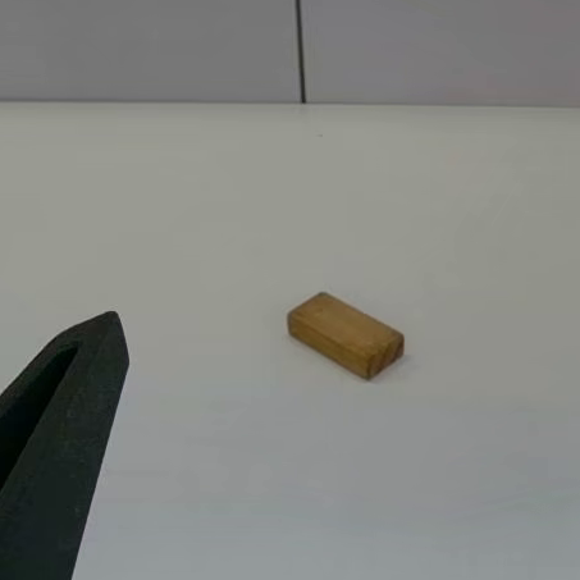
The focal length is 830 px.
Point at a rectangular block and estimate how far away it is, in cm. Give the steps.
Pixel: (345, 334)
Edges: (294, 308), (395, 363)
Size in pixels = sqrt((395 - 294)^2 + (363 - 308)^2) = 115 px
Real size: about 6.2 cm
Distance from the camera = focal length * real size / size in pixels = 830 * 6.2 / 115 = 44.7 cm
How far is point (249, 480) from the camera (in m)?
0.364
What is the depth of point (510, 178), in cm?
58.6
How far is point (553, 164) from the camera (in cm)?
60.3
